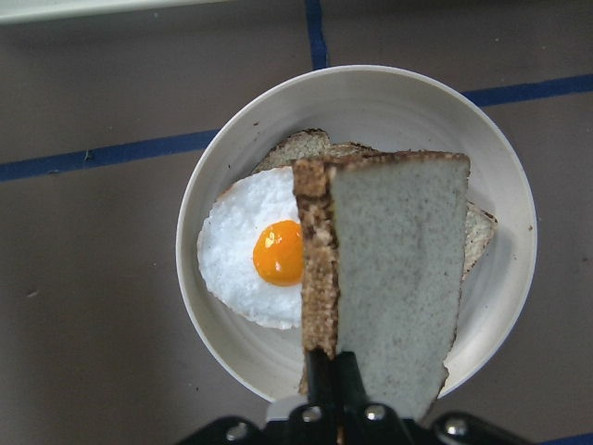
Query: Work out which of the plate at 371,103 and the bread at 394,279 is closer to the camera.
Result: The bread.
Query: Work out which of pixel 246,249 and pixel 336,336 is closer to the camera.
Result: Pixel 336,336.
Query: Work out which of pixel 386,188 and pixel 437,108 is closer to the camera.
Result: Pixel 386,188.
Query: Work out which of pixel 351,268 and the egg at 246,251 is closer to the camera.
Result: Pixel 351,268.
